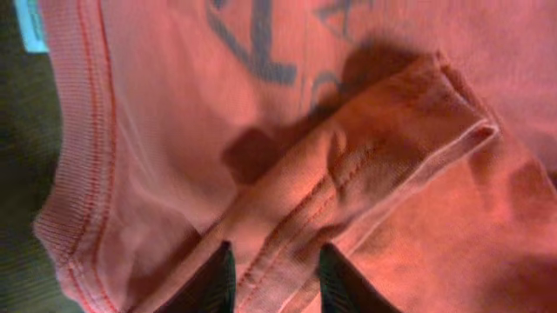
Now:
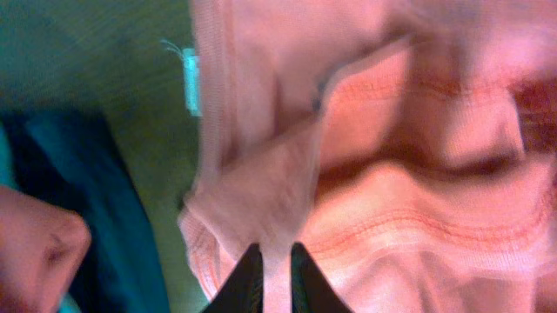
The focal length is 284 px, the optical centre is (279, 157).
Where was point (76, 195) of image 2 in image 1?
out of view
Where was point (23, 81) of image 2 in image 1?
out of view
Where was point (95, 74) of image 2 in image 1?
out of view
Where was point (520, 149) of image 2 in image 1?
out of view
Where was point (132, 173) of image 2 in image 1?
out of view
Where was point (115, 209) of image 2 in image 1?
out of view
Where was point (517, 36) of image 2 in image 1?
out of view
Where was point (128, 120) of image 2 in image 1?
out of view
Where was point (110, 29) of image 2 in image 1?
out of view
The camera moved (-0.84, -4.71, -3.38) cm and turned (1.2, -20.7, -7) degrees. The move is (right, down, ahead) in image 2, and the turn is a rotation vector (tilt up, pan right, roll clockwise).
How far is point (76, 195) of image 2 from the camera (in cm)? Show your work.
Same point in image 1: out of view, so can't triangulate
Depth by eye ≈ 15.5 cm
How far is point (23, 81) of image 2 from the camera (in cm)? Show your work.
Same point in image 1: out of view, so can't triangulate
Depth by eye ≈ 23.1 cm
